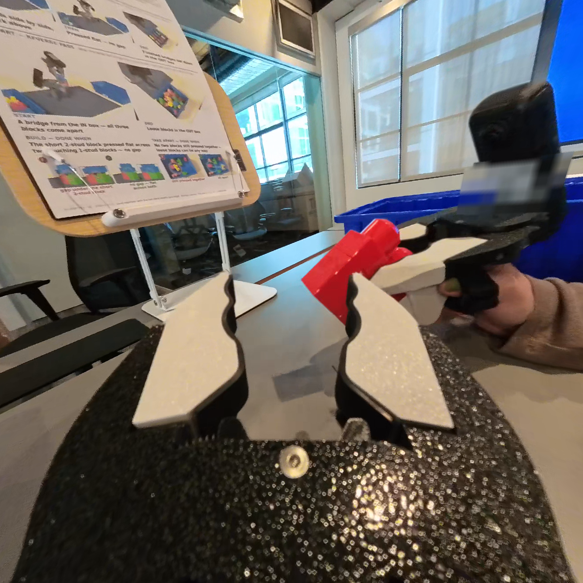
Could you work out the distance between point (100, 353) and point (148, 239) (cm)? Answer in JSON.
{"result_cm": 389}
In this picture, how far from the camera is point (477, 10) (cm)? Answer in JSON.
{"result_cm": 273}
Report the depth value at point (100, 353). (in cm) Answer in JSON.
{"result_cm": 32}
